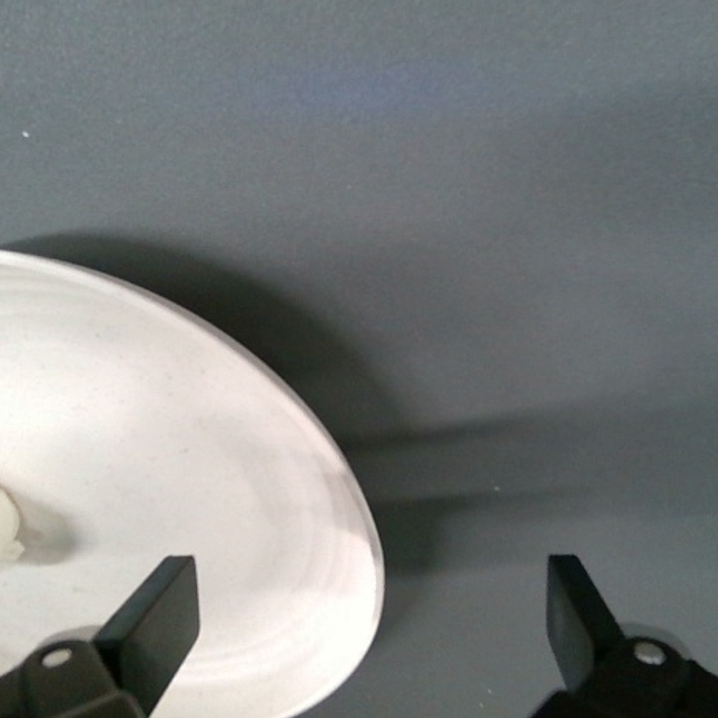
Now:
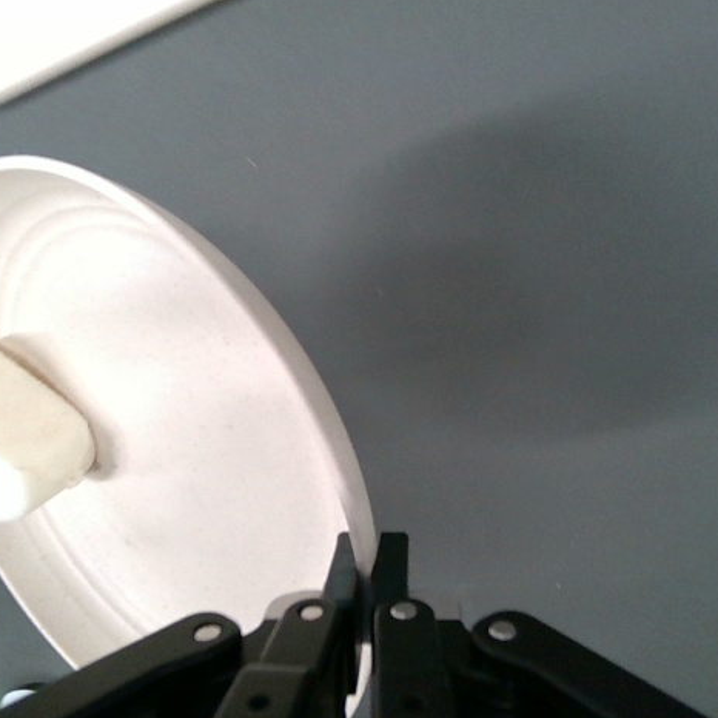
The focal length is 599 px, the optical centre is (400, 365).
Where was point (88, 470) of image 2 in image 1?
moved
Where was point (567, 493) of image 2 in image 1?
[483, 631]
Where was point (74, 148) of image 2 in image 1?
out of view
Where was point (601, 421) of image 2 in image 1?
[565, 498]
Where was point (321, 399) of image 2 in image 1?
moved
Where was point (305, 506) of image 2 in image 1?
moved
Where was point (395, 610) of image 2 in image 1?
on the gripper
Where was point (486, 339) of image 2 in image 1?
[318, 297]
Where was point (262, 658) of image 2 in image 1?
on the gripper
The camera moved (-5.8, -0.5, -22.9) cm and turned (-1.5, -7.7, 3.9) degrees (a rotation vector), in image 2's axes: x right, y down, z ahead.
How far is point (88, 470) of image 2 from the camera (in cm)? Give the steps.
Same point in image 1: it moved, so can't triangulate
Estimated depth ≈ 20.3 cm
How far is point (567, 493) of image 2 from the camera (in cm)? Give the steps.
Same point in image 1: (483, 631)
Lens distortion: small
Without the rotation = (483, 631) rotated by (1.5, 7.7, -3.9) degrees = (584, 611)
Shift in y = 611 − 493 = 118 px
Pixels from centre = 611 − 365 = 246 px
Depth = (focal length × move down − pixels from centre × move ahead) / shift = (599 × (-0.5) − 246 × (-22.9)) / 118 = (-299.5 − (-5633.4)) / 118 = 5333.9 / 118 = 45.2 cm
